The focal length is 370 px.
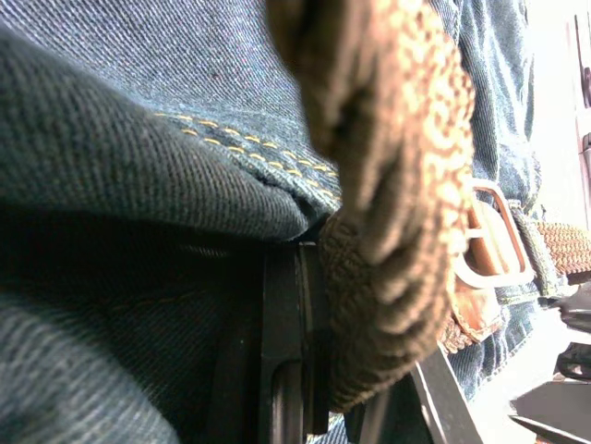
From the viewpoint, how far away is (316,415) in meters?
0.06

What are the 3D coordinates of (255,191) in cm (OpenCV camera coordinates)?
(-0.7, -0.5, 6.6)

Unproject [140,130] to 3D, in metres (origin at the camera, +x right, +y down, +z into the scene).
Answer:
(-0.022, -0.013, 0.052)

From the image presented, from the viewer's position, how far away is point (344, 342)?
0.06 meters

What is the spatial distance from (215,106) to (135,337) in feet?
0.18

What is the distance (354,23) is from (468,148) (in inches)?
1.08

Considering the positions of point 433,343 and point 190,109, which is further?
point 190,109

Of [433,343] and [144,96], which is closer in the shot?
[433,343]

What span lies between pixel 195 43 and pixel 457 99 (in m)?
0.06

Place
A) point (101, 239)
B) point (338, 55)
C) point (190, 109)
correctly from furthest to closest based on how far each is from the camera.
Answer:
1. point (190, 109)
2. point (101, 239)
3. point (338, 55)

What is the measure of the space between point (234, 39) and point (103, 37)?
31 mm

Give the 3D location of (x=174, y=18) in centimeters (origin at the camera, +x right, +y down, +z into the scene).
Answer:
(-2.7, -4.6, 8.2)

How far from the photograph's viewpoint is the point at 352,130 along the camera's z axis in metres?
0.04

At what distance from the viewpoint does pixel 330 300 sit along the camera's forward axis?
6.2 centimetres

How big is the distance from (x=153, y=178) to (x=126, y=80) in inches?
1.36

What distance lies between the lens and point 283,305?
6.2cm

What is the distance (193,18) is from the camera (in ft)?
0.28

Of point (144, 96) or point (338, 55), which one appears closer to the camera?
point (338, 55)

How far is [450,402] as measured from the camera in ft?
0.18

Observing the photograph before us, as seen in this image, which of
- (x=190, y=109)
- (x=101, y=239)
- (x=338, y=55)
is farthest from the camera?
(x=190, y=109)

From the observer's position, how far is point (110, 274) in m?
0.07

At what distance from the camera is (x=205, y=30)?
8.6 centimetres

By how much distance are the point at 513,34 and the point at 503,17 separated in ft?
0.04
